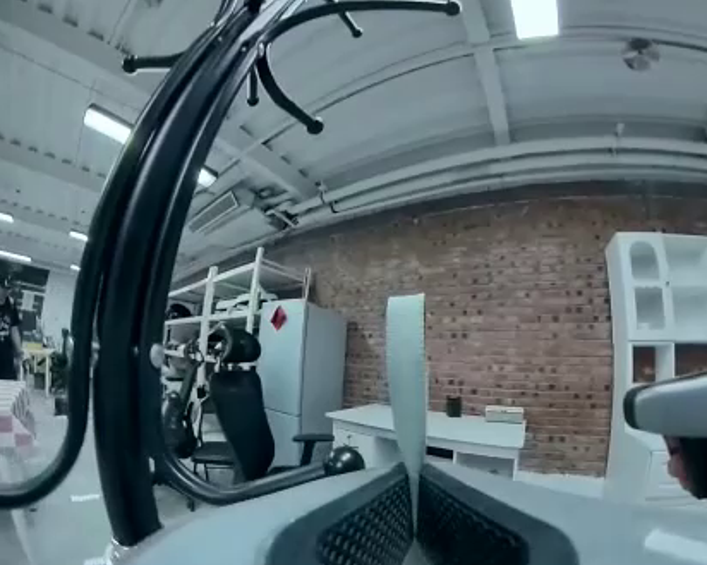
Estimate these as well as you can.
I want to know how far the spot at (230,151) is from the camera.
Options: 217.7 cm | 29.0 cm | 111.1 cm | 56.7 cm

217.7 cm

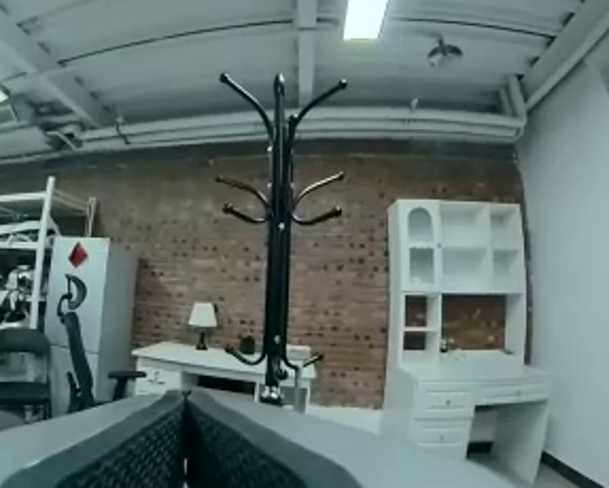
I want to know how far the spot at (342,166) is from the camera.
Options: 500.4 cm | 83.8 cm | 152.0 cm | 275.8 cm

275.8 cm

